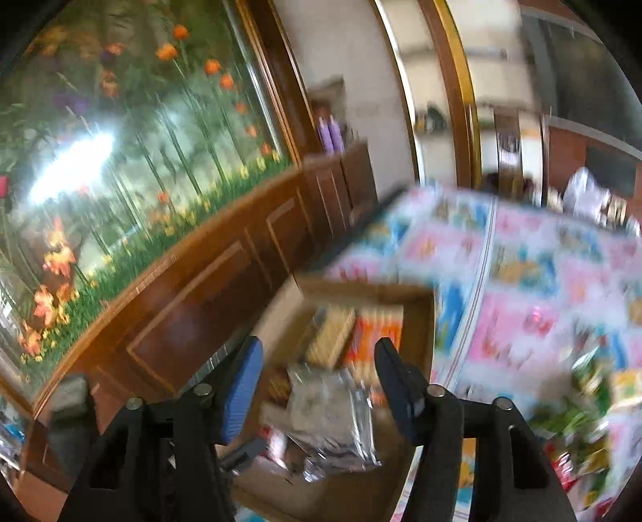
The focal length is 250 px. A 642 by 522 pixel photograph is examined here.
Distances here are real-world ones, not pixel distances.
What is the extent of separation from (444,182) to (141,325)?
1.795 meters

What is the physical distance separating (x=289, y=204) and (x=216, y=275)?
0.560m

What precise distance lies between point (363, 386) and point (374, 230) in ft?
1.090

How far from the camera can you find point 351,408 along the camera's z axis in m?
0.185

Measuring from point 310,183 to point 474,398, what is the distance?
4.490ft

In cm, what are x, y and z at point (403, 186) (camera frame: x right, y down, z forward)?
(23.6, -24.9, 61.2)

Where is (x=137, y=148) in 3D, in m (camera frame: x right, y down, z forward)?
(-0.697, -0.499, 0.669)

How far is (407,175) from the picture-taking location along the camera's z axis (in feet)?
5.005

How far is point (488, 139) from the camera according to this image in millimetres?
1006

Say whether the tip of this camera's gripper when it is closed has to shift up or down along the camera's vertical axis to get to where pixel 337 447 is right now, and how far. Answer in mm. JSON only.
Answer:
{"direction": "down", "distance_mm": 102}

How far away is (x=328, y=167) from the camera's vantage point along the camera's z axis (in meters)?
1.353

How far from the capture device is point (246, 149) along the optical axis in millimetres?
1103

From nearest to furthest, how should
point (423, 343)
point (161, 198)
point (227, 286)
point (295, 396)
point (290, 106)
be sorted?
point (295, 396)
point (423, 343)
point (161, 198)
point (227, 286)
point (290, 106)

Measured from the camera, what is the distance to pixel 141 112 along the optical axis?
2.030 feet

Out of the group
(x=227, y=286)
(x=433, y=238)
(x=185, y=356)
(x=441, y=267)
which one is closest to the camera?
(x=441, y=267)

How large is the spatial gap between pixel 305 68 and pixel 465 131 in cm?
122.8

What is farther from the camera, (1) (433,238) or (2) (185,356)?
(2) (185,356)

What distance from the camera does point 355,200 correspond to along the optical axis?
1.562 metres

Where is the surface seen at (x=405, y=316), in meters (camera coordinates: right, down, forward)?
(0.112, 0.049, 0.294)

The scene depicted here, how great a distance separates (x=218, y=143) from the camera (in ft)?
3.197

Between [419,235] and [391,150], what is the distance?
135.0 centimetres

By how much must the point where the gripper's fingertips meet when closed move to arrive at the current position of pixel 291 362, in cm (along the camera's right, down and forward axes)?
(-2.9, 6.0, 13.8)

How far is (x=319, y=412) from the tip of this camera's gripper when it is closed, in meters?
0.099

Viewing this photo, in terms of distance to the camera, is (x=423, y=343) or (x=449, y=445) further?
(x=423, y=343)

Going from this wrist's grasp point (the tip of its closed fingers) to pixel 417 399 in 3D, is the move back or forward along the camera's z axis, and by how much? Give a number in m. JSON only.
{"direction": "back", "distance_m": 0.056}

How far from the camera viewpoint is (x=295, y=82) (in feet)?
3.807

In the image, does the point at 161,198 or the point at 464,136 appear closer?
the point at 161,198
